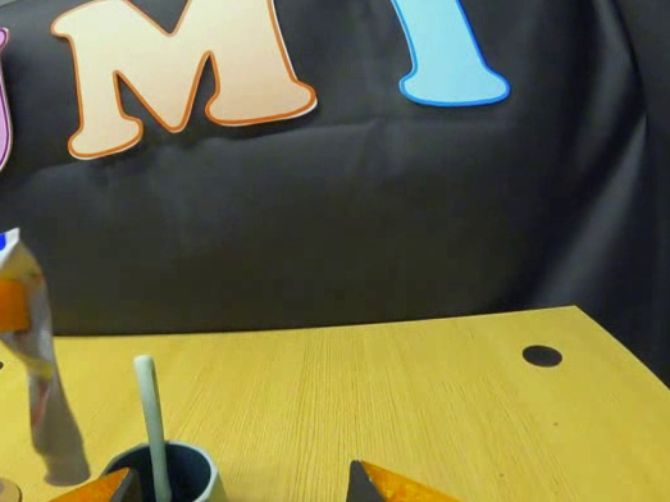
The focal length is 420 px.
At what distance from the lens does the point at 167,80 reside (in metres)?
0.495

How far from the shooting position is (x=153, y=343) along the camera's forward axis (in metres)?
0.555

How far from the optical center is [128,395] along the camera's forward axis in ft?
1.354

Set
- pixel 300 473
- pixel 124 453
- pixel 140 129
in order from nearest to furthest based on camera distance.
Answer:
pixel 124 453 < pixel 300 473 < pixel 140 129

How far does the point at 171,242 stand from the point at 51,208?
21.3 centimetres

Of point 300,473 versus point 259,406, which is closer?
point 300,473

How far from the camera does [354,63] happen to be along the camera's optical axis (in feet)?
1.693

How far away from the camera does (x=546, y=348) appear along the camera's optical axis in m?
0.476

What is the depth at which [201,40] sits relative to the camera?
19.05 inches

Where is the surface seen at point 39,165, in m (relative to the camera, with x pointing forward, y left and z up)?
(0.501, 0.442, 0.169)

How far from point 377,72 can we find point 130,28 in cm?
35.9

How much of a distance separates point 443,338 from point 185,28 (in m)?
0.599

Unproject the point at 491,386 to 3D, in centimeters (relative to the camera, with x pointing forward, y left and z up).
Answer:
(40.4, -17.9, -15.7)

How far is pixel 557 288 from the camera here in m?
0.631

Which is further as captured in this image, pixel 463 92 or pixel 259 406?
pixel 463 92

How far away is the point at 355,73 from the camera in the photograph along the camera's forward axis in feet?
1.705

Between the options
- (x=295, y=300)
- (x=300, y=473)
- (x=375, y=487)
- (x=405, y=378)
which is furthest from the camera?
(x=295, y=300)

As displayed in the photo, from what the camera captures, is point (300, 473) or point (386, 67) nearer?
point (300, 473)

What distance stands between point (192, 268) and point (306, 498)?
41.4cm

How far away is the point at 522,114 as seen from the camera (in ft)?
1.785

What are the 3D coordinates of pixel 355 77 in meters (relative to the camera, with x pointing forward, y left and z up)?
(0.521, -0.040, 0.271)

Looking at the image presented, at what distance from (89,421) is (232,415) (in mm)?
168

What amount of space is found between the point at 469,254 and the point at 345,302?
0.208m
